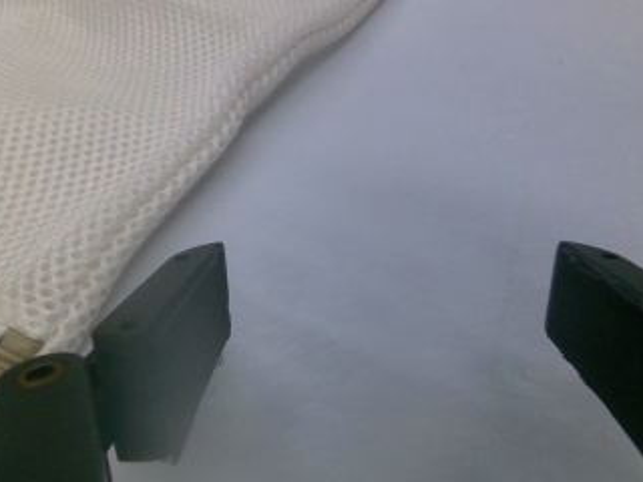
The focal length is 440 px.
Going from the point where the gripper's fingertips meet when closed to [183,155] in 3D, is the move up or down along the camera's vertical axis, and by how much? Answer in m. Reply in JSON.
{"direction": "up", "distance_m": 0.035}

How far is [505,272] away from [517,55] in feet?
0.396

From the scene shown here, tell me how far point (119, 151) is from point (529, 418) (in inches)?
6.20

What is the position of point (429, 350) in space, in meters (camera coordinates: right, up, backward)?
(0.030, -0.030, -0.120)

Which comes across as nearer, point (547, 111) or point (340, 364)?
point (340, 364)

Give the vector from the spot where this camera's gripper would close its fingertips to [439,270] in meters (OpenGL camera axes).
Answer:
(0.021, -0.003, -0.023)

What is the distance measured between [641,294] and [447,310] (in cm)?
6.2

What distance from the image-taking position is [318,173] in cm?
16.2

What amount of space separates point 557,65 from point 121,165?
189 mm

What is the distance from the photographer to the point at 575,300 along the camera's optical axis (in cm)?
8.1

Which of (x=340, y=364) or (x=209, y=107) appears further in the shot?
(x=209, y=107)

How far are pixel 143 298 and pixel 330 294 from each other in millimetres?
66

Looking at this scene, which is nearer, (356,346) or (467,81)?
(356,346)

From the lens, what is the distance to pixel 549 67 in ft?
0.628

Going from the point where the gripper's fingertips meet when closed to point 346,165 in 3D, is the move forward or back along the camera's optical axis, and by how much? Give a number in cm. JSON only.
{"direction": "forward", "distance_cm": 5.2}

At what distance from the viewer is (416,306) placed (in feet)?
0.421

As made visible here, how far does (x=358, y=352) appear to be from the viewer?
0.397ft

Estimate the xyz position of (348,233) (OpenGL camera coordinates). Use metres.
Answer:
(0.009, 0.002, -0.146)

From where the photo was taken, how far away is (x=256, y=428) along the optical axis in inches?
4.39

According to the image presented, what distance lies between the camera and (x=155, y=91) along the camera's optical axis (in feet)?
0.601

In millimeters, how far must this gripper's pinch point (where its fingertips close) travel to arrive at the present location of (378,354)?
26

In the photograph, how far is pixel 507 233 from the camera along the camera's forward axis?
0.463 feet

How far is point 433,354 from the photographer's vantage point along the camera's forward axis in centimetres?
11.9

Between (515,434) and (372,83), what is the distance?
148mm

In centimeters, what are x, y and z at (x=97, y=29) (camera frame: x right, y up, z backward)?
(-10.4, 9.9, -21.0)
